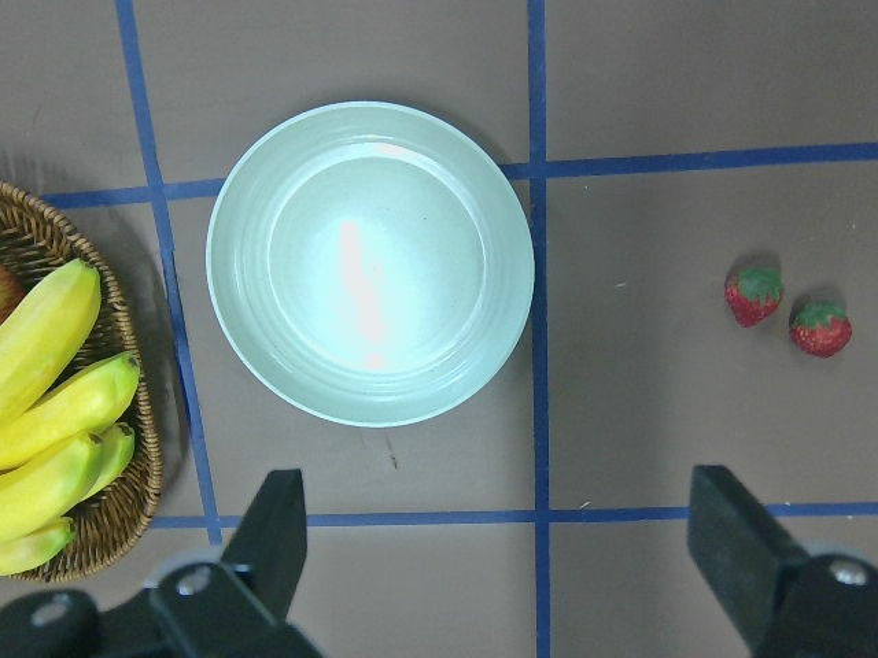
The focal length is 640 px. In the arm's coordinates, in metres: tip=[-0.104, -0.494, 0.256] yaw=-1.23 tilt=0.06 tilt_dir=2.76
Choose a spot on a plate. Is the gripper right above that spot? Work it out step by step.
Plate: at (371, 250)
Where the gripper would land: (493, 292)
Offset right in the picture ≈ -0.074 m
Offset up in the picture ≈ 0.026 m
Picture right, in the arm's axes = (cos(yaw), sin(yaw)) = (cos(-1.23), sin(-1.23)) = (0.334, -0.942)
Picture up, in the arm's axes = (-sin(yaw), cos(yaw)) = (0.942, 0.334)
Move = offset right · picture right + offset up · picture up = -0.074 · (0.334, -0.942) + 0.026 · (0.942, 0.334) = (0.000, 0.078) m
New position = tip + move = (-0.104, -0.494) + (0.000, 0.078) = (-0.104, -0.416) m
Length of the move = √(0.000² + 0.078²) = 0.078 m
Lined up (within 0.02 m)? 0.078 ≥ 0.02, so no
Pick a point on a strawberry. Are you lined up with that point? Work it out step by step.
Strawberry: at (755, 291)
Where the gripper would land: (493, 292)
Offset right in the picture ≈ 0.152 m
Offset up in the picture ≈ 0.002 m
Picture right, in the arm's axes = (cos(yaw), sin(yaw)) = (cos(-1.23), sin(-1.23)) = (0.334, -0.942)
Picture up, in the arm's axes = (-sin(yaw), cos(yaw)) = (0.942, 0.334)
Move = offset right · picture right + offset up · picture up = 0.152 · (0.334, -0.942) + 0.002 · (0.942, 0.334) = (0.053, -0.143) m
New position = tip + move = (-0.104, -0.494) + (0.053, -0.143) = (-0.051, -0.637) m
Length of the move = √(0.053² + (-0.143)²) = 0.153 m
Lined up (within 0.02 m)? 0.153 ≥ 0.02, so no
